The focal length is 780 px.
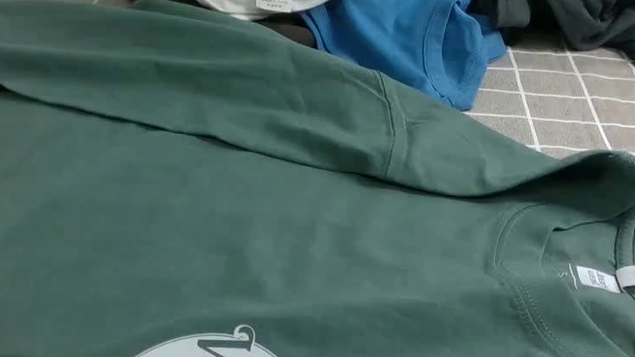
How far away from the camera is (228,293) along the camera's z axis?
0.356 meters

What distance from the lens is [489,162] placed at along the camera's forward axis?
453 millimetres

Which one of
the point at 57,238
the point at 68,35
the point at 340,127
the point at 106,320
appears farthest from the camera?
the point at 68,35

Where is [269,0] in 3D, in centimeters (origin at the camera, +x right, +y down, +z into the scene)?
(-3.4, -12.8, 57.6)

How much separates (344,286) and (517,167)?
0.490 feet

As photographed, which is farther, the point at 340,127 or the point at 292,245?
the point at 340,127

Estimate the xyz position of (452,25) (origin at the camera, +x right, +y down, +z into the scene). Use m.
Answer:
(0.098, -0.112, 0.568)

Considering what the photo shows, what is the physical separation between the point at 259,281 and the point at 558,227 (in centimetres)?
16.3

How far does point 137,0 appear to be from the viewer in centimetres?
63.7

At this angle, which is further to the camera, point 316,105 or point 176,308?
point 316,105

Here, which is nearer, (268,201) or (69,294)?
(69,294)

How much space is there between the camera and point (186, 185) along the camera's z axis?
1.418ft

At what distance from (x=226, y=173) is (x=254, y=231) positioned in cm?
5.7

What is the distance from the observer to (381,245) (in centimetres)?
39.0

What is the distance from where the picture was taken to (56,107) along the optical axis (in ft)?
1.647

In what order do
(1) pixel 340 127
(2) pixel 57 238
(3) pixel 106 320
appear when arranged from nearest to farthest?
(3) pixel 106 320 → (2) pixel 57 238 → (1) pixel 340 127

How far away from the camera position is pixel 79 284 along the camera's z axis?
359 mm

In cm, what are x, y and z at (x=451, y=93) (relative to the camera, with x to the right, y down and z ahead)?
(9.2, -5.9, 53.5)

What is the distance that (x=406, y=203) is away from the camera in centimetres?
42.4

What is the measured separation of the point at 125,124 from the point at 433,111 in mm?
189

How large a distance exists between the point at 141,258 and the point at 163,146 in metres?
0.109

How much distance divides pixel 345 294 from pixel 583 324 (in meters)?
0.108

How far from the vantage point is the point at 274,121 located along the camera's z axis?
49.0cm
